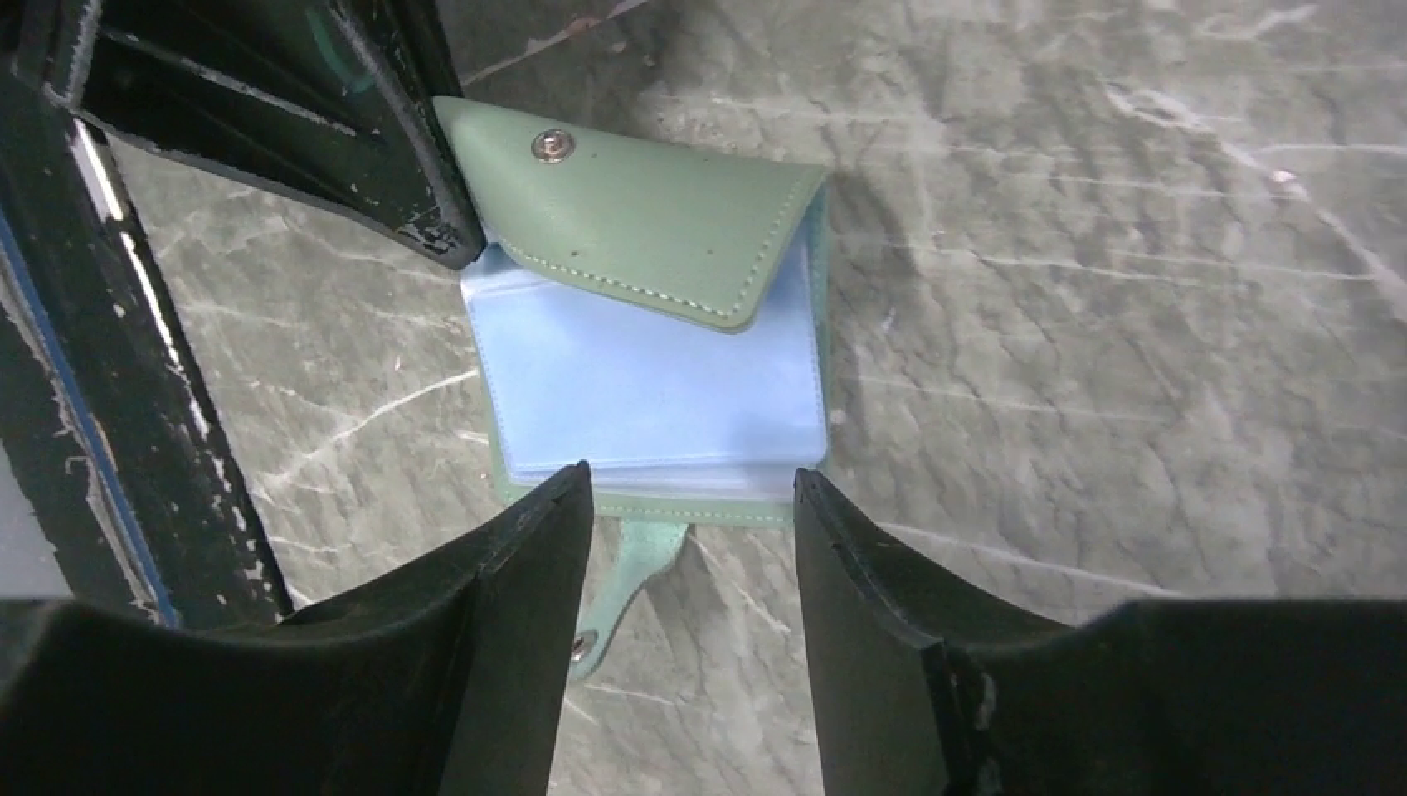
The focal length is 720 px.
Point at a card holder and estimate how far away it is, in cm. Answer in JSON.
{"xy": [642, 286], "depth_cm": 14.1}
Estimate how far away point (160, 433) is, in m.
0.277
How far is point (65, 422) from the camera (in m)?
0.286
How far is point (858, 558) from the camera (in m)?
0.094
